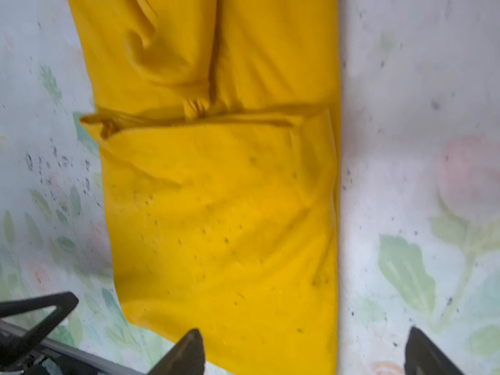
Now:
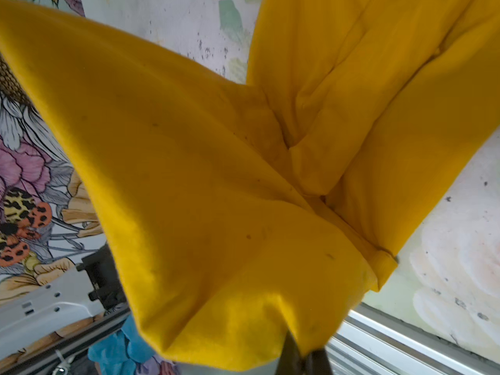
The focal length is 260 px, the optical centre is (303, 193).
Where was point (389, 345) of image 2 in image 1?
out of view
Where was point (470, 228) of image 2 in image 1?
[348, 351]
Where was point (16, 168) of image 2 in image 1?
out of view
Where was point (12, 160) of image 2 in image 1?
out of view
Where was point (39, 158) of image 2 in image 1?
out of view
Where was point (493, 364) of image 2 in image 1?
out of view
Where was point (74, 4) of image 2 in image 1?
out of view
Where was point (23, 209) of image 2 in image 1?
out of view
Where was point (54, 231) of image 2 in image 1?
out of view
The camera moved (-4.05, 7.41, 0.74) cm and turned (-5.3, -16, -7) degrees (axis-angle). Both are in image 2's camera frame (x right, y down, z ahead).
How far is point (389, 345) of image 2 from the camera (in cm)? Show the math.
In image 1: out of view, so can't triangulate
Estimated depth ≈ 25.0 cm
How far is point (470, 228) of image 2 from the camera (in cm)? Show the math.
In image 1: (348, 351)
Lens distortion: small, but non-square pixels can throw off triangulation
Estimated depth ≈ 17.7 cm
